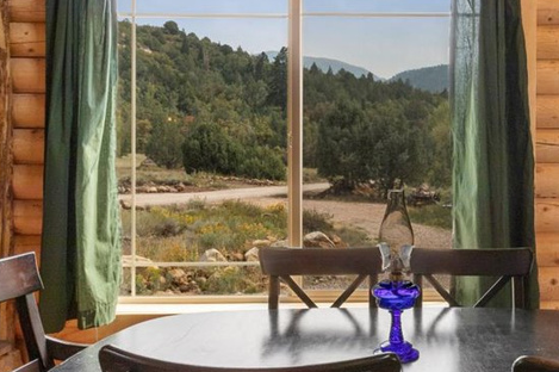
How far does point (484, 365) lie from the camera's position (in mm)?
1437

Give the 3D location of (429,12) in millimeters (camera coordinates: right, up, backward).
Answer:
(764, 875, -3109)

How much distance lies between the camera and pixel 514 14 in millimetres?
2721

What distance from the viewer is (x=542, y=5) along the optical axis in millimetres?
2879

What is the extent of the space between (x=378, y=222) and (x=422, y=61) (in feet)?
2.79

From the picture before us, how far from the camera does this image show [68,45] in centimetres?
297

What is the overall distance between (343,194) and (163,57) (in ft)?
3.71

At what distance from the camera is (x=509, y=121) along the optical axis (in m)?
2.73

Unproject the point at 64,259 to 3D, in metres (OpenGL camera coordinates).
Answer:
(-0.92, -0.33, -2.95)

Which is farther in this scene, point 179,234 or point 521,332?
point 179,234

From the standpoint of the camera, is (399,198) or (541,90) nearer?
(399,198)

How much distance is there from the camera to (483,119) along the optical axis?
268 cm

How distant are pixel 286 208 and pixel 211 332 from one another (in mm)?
1379

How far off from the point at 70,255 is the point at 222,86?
1063 millimetres

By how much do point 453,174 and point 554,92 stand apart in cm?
68

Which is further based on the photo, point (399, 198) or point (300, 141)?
point (300, 141)

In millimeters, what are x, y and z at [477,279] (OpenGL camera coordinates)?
(884, -417, -2688)

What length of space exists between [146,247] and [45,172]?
63 centimetres

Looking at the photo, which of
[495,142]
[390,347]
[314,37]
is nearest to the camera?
[390,347]

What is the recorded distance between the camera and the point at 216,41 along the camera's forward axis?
3263 millimetres

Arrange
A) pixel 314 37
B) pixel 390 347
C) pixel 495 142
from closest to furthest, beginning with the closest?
pixel 390 347
pixel 495 142
pixel 314 37

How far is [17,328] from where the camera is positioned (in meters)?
3.17

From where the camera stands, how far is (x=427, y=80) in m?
3.14
